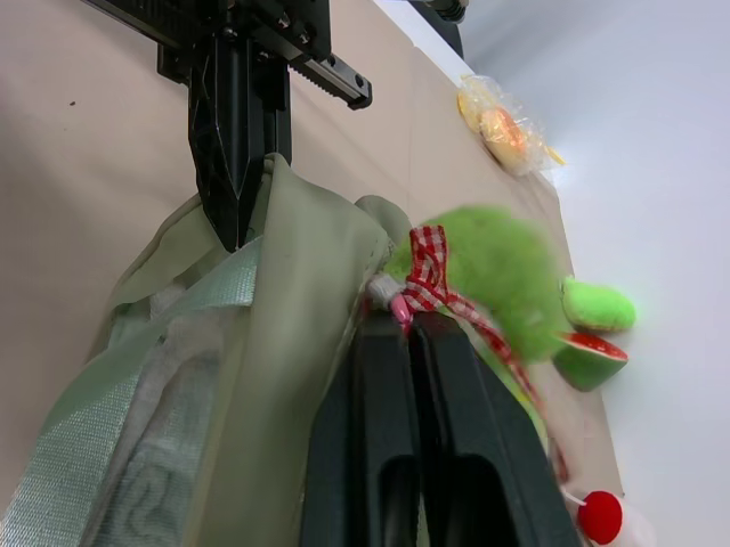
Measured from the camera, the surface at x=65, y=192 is 9.1 inches away.
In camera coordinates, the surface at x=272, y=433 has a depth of 3.3 inches.
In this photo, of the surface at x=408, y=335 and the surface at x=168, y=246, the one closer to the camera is the surface at x=408, y=335.
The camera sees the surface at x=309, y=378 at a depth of 3.7 inches.
